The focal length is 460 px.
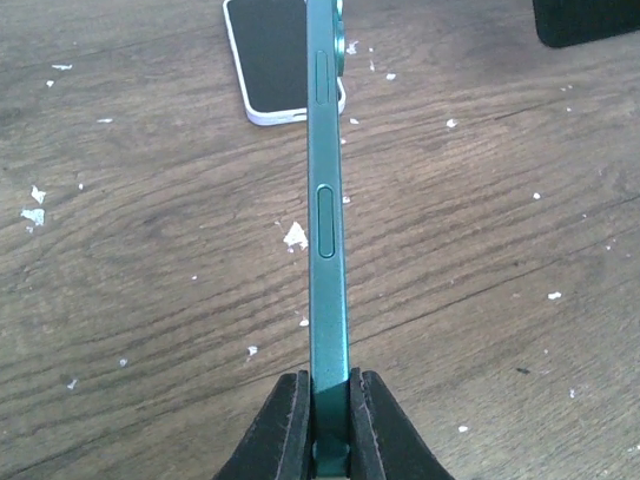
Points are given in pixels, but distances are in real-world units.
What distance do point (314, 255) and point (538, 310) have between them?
235 millimetres

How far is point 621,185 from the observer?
0.340 meters

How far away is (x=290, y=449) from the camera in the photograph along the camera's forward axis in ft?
0.211

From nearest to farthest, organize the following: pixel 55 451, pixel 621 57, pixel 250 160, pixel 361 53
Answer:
pixel 55 451 < pixel 250 160 < pixel 361 53 < pixel 621 57

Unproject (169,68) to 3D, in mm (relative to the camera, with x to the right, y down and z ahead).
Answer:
(-121, -137, 367)

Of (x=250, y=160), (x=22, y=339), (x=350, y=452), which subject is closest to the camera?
(x=350, y=452)

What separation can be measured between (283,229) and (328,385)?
21.7cm

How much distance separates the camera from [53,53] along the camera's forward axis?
366 millimetres

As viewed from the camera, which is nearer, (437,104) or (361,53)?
(437,104)

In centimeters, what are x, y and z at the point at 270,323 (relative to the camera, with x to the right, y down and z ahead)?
(-2.8, 4.8, 26.7)

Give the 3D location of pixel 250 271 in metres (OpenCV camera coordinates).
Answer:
(-0.042, 0.019, 0.282)

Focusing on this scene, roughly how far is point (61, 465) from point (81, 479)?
0.012m

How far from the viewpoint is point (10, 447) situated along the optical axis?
22.5cm

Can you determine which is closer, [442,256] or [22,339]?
[22,339]

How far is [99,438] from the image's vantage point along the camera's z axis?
23.0 centimetres

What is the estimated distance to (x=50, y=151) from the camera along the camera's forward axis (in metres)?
0.316

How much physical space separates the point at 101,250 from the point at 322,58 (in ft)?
0.712

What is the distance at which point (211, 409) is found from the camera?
241 mm

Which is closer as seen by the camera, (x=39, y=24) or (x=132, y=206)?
(x=132, y=206)

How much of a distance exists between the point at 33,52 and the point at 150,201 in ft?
0.597

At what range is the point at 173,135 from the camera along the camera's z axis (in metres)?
0.333

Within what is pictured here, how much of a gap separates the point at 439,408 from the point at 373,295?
7.3 cm

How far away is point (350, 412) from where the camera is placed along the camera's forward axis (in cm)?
8.3
